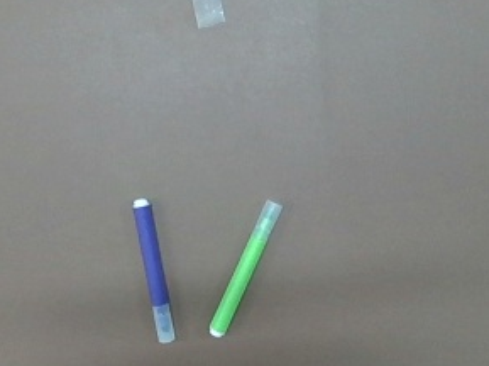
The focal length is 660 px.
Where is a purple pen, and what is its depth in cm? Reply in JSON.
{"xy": [142, 207], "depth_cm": 58.1}
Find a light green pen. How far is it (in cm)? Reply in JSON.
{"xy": [247, 263], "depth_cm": 57.9}
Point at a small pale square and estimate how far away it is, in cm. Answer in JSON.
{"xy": [205, 0], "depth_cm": 55.2}
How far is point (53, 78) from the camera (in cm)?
57.6
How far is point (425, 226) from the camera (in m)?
0.566
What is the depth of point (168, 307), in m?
0.598
